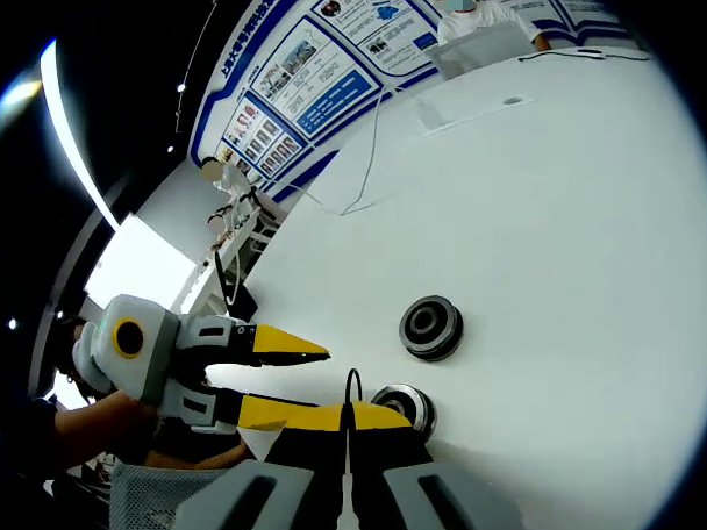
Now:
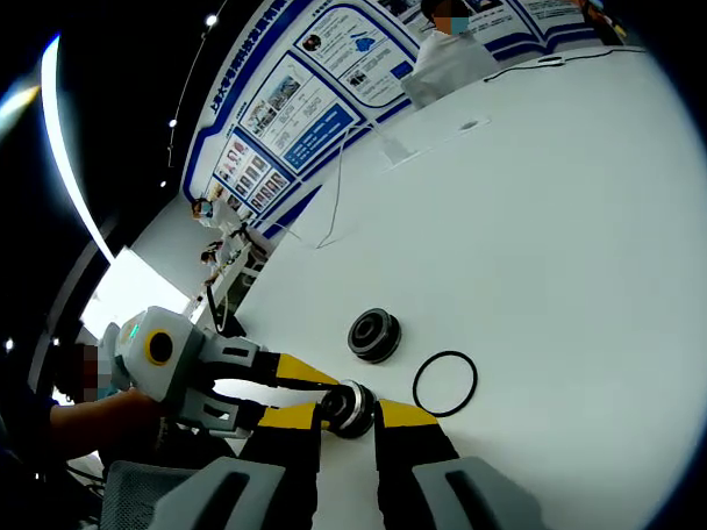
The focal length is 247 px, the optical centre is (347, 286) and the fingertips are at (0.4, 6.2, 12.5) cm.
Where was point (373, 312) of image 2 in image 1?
[433, 300]
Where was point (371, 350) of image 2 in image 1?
[434, 349]
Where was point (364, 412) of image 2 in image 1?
[425, 426]
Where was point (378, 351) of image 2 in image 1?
[440, 350]
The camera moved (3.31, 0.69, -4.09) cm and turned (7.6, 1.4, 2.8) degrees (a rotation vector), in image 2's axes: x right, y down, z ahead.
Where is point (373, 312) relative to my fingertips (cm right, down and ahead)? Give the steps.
Match in image 1: (433, 300)
Lens distortion: small
Corrected for the turn = (433, 300) rotated by (-7.6, -1.4, -2.8) degrees = (429, 329)
Parallax in x = 429 - 373 = 56 px
Pixels from centre = 429 - 347 = 82 px
Depth = (focal length × move right - pixels from centre × move ahead) / parallax = (247 × 3.31 - 82 × (-4.09)) / 56 = (817.57 - (-335.38)) / 56 = 1152.95 / 56 = 20.6 cm
Right of the camera = (x - centre x) × depth / focal length = (373 - 347) × 20.6 / 247 = 2.2 cm
Down from the camera = (y - centre y) × depth / focal length = (312 - 286) × 20.6 / 247 = 2.2 cm
Offset = (right, down, depth) - fingertips = (2.2, 2.2, 20.6) - (0.4, 6.2, 12.5) = (1.8, -4.0, 8.1) cm
Is that point where the fingertips would close? no
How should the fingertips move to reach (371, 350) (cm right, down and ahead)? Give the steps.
Match in image 1: (434, 349)
Lens distortion: small
Corrected for the turn = (434, 349) rotated by (-7.6, -1.4, -2.8) degrees = (435, 380)
Parallax in x = 435 - 371 = 64 px
Pixels from centre = 435 - 347 = 88 px
Depth = (focal length × move right - pixels from centre × move ahead) / parallax = (247 × 3.31 - 88 × (-4.09)) / 64 = (817.57 - (-359.92)) / 64 = 1177.49 / 64 = 18.4 cm
Right of the camera = (x - centre x) × depth / focal length = (371 - 347) × 18.4 / 247 = 1.8 cm
Down from the camera = (y - centre y) × depth / focal length = (350 - 286) × 18.4 / 247 = 4.8 cm
Offset = (right, down, depth) - fingertips = (1.8, 4.8, 18.4) - (0.4, 6.2, 12.5) = (1.4, -1.4, 5.9) cm
Is that point where the fingertips would close? no
